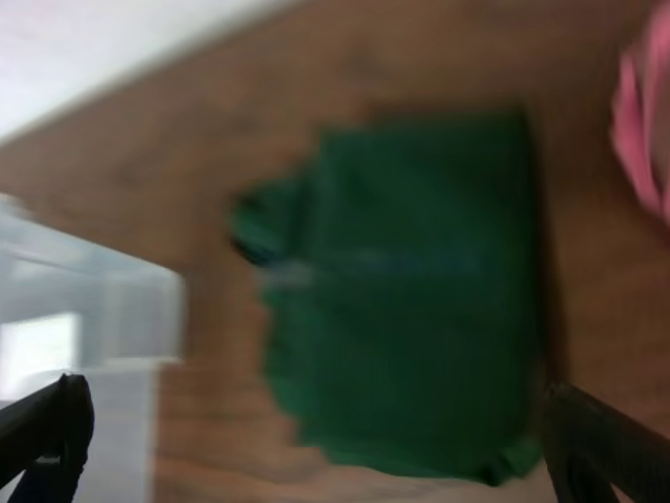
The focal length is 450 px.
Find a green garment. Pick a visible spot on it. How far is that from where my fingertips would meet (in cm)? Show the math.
Where the fingertips would meet: at (314, 416), depth ≈ 9.5 cm
Green garment: at (390, 238), depth ≈ 24.5 cm
Forward = object depth − fingertip depth = 24.5 − 9.5 = 15.0 cm
Right of the fingertips ≈ 4.1 cm
Down from the fingertips ≈ -4.1 cm
Distance = √(forward² + right² + down²) = √(15.0² + 4.1² + (-4.1)²) = 16.1 cm
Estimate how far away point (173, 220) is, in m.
0.344
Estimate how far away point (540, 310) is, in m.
0.201
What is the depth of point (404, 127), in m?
0.255
